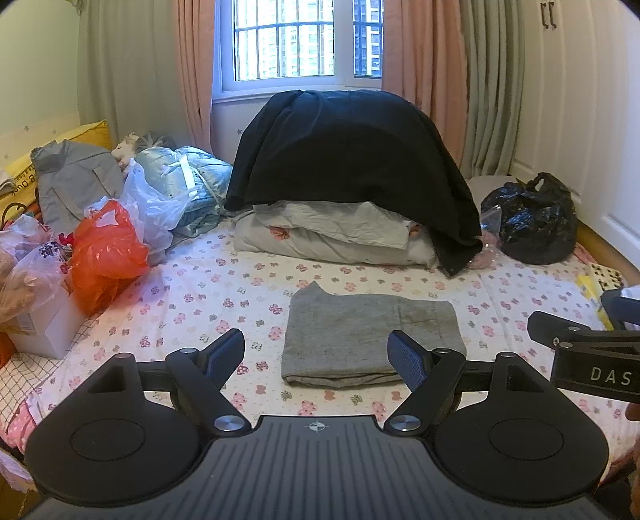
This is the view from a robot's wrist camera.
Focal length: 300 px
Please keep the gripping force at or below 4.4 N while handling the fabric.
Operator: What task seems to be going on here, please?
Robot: Folding or tidying cloth items
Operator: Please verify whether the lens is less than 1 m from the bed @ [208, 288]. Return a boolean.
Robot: true
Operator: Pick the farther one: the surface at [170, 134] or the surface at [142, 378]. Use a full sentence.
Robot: Between the surface at [170, 134] and the surface at [142, 378], the greater distance from the camera belongs to the surface at [170, 134].
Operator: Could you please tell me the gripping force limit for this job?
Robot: 4.4 N
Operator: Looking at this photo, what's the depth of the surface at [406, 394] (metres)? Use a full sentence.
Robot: From where the picture was taken, the surface at [406, 394] is about 0.425 m away.
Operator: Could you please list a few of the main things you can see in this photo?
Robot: Bed, cloths, plastic bags, curtains, window, wardrobe
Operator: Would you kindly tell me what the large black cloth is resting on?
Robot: The black cloth is draped over a pile of folded bedding.
